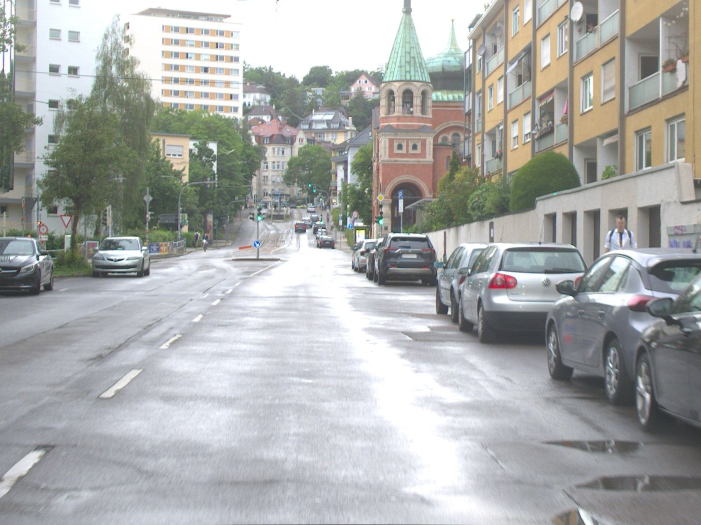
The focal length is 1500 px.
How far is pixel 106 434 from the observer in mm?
10809

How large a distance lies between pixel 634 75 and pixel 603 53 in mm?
5987

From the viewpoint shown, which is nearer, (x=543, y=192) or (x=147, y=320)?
(x=147, y=320)

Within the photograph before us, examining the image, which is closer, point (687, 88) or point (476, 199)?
point (687, 88)

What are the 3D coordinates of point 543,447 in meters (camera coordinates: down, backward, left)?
(1.31, -10.69, -1.37)

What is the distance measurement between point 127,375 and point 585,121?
148 feet

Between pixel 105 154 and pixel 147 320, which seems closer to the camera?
pixel 147 320

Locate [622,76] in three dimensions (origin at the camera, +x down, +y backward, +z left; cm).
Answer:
(-640, -5198, -941)

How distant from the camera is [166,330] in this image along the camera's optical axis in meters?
21.2

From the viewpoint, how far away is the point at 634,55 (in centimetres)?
4896

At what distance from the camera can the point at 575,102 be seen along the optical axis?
6274 cm

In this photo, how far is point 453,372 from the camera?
16.0m

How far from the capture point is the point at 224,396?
1342 centimetres

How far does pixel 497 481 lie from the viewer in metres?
9.31

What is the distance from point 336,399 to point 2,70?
70.0 ft

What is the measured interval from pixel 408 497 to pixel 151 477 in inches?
66.5

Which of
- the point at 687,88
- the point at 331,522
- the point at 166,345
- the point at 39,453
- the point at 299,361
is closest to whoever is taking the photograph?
the point at 331,522

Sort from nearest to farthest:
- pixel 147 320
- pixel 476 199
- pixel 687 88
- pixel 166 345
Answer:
pixel 166 345, pixel 147 320, pixel 687 88, pixel 476 199

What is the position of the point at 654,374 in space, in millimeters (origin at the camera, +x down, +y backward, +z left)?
(885, -11924, -2412)

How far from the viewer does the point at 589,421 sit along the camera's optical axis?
12.2m

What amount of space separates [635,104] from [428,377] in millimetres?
34807

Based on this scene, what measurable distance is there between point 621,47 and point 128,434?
142 ft

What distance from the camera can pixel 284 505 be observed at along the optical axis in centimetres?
825
